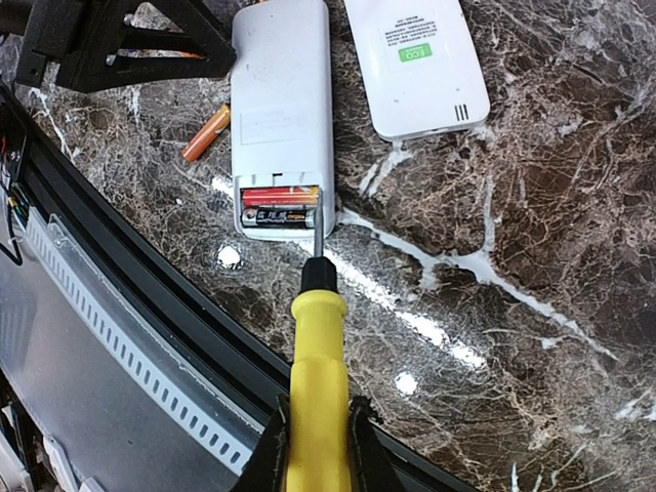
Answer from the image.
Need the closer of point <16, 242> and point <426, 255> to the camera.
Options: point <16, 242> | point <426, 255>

point <426, 255>

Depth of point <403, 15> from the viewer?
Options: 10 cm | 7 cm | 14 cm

14 cm

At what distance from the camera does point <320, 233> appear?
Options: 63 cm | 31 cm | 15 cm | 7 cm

15 cm

